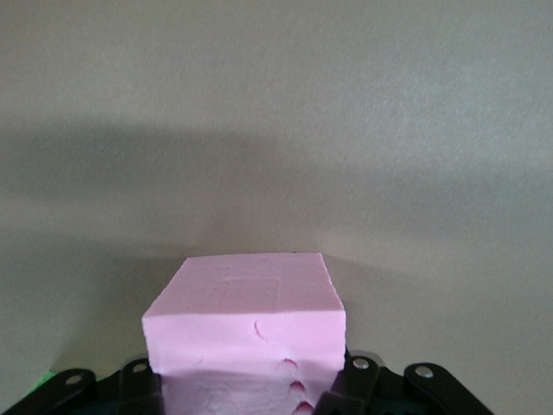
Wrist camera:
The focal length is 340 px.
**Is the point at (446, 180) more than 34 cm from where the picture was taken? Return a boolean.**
False

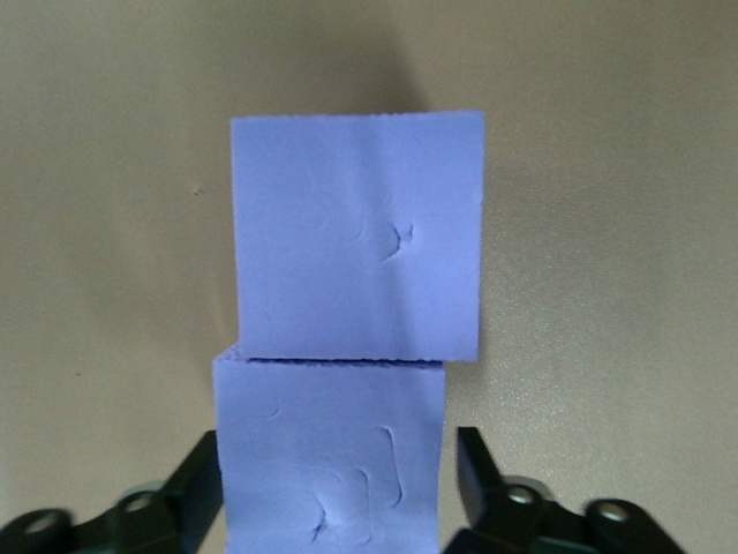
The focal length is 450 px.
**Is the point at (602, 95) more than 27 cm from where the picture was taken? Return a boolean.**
False

